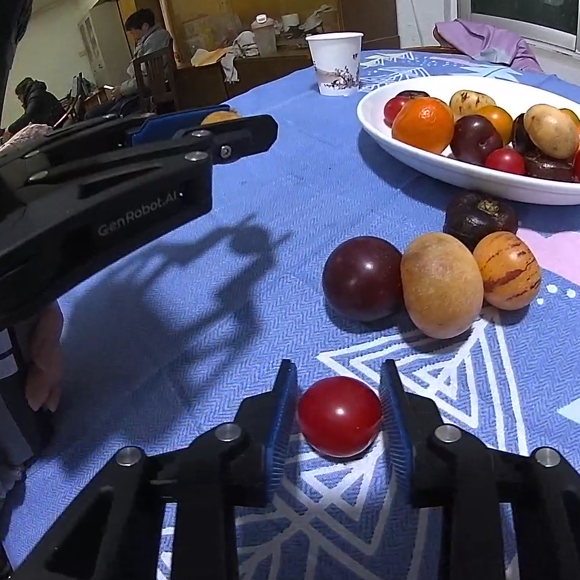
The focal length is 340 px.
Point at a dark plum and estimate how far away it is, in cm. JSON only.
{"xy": [362, 277], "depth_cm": 13.7}
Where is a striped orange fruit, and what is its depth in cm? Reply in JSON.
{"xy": [507, 269], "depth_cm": 13.2}
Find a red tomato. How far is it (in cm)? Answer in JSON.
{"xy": [338, 417], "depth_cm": 10.6}
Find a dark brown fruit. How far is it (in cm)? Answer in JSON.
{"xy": [480, 221], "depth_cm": 17.2}
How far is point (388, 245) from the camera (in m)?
0.147
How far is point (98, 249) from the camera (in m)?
0.067
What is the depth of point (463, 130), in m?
0.205
